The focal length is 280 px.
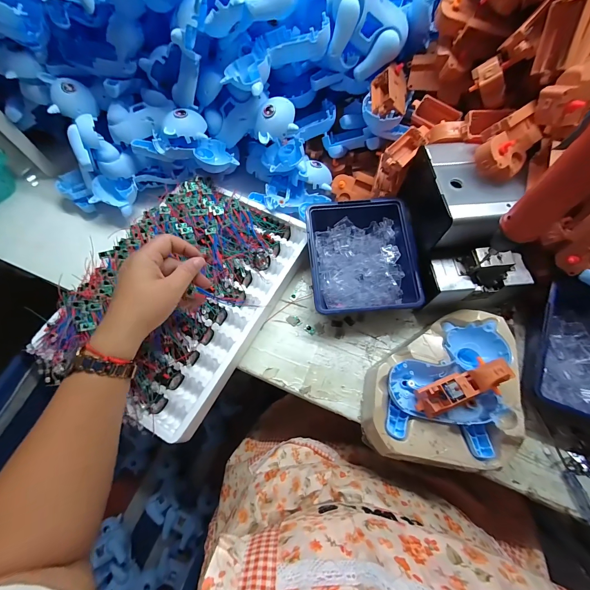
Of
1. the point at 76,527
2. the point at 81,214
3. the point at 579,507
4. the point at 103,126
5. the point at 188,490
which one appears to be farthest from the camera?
the point at 188,490

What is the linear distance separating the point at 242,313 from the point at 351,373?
17.2cm

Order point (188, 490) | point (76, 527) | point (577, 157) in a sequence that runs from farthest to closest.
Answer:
point (188, 490), point (76, 527), point (577, 157)

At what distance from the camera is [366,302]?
0.403 metres

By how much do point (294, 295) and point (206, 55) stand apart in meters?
0.407

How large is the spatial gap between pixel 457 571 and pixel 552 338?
1.002ft

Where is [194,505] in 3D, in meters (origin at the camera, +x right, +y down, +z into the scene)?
(-0.306, 0.637, 0.862)

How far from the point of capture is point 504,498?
38.9 centimetres

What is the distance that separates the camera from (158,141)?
1.420ft

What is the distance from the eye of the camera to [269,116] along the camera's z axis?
1.382 ft

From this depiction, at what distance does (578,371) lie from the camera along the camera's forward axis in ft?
1.166

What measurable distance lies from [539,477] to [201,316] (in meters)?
0.451

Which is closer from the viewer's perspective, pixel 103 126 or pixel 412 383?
pixel 412 383

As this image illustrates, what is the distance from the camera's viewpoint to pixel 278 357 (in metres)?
0.401

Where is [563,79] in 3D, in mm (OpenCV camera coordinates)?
(261, -209, 278)

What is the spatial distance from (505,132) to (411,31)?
0.761ft

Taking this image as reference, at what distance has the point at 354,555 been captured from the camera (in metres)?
0.192

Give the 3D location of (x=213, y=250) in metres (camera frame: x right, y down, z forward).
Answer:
(-0.119, -0.065, 0.414)

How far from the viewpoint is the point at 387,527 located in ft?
0.736

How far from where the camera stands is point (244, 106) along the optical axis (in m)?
0.450

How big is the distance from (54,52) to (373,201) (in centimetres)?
53.6

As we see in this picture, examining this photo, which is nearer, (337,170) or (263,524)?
(263,524)

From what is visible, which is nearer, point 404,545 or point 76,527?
point 404,545
